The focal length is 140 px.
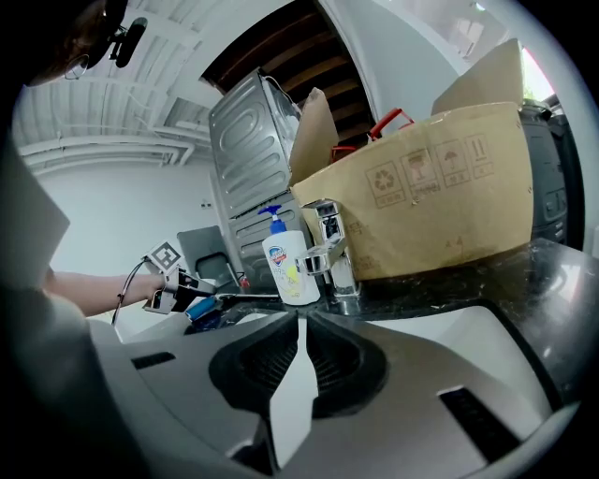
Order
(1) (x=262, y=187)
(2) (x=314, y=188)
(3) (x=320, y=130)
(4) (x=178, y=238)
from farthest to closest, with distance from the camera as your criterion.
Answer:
1. (4) (x=178, y=238)
2. (1) (x=262, y=187)
3. (3) (x=320, y=130)
4. (2) (x=314, y=188)

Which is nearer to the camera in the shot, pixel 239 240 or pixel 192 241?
pixel 239 240

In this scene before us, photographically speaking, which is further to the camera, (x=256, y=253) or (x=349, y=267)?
(x=256, y=253)

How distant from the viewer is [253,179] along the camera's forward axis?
67.6 cm

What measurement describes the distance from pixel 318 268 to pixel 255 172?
682mm

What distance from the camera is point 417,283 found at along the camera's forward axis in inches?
8.32

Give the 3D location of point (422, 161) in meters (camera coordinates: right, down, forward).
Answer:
(0.194, -0.126, 0.168)

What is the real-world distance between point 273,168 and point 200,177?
232.4 cm

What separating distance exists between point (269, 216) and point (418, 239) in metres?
0.606

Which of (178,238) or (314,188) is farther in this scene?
(178,238)

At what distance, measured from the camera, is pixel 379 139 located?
189 mm

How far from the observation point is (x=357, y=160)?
0.712ft

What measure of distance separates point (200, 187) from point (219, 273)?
4.946ft

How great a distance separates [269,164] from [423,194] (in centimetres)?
63.3

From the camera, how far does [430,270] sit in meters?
0.222

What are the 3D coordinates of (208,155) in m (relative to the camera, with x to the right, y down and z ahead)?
(-1.733, -1.572, 2.130)

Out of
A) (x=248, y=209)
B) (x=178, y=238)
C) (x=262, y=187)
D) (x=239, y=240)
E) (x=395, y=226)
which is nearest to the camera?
(x=395, y=226)

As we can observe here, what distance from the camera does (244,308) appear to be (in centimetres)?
32.1

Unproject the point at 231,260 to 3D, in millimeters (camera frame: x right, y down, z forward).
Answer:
(-1154, 343, 2197)

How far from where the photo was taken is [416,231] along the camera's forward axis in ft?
0.704

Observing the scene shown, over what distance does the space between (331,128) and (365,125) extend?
1.680 m

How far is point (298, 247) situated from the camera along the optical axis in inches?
9.97

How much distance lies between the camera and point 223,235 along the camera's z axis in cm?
228.4
